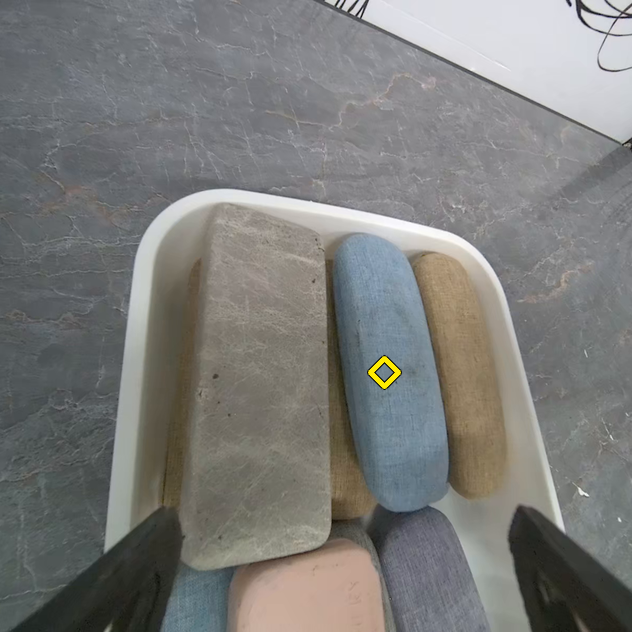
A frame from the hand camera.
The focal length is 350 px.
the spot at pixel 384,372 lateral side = Right.
